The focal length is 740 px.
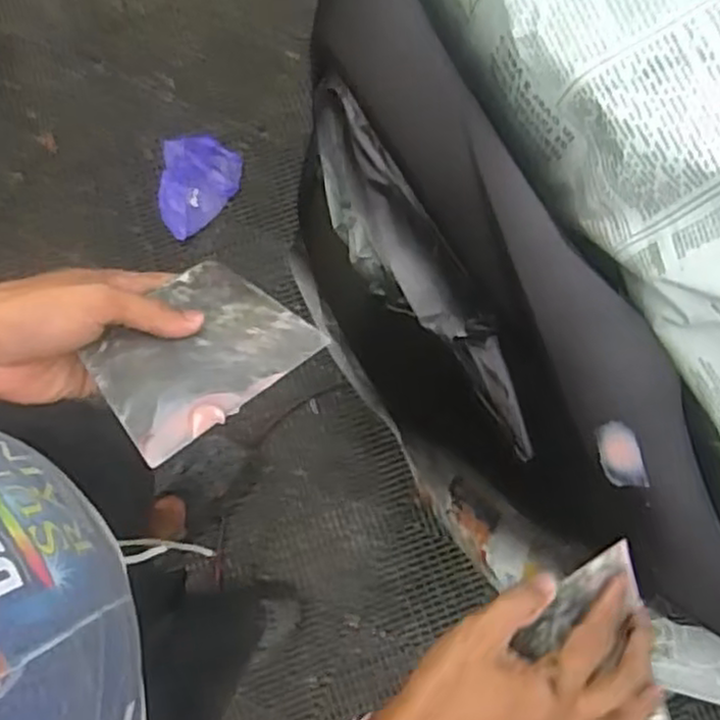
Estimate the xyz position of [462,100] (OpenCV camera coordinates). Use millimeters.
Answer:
(81, -206, 590)

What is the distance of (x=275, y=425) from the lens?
1442 mm

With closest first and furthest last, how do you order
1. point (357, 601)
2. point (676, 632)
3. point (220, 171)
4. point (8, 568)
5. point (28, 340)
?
point (8, 568)
point (28, 340)
point (676, 632)
point (357, 601)
point (220, 171)

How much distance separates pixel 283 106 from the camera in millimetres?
1587

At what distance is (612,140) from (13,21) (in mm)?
1609

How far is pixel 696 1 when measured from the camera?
40.0 centimetres

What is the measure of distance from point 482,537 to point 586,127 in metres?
0.453

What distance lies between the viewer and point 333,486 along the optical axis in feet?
4.651

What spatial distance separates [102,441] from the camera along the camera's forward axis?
134.5 cm

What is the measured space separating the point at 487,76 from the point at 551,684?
0.395m

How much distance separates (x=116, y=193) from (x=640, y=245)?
1311mm

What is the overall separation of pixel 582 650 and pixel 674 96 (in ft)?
1.052

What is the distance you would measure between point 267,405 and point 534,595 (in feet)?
3.368

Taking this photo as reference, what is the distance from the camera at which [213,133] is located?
1.564 meters

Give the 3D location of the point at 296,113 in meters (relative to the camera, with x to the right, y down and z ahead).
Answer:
(-0.136, -0.527, 1.594)

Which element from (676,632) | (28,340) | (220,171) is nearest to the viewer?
(28,340)

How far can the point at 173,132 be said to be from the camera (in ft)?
5.132

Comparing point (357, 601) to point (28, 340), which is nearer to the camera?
point (28, 340)

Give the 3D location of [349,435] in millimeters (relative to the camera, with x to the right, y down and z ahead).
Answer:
(-21, 147, 1437)

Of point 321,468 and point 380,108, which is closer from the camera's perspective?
point 380,108

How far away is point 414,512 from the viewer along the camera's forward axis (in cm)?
139.9

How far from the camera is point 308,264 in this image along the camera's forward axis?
38.11 inches

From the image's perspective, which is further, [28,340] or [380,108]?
[380,108]
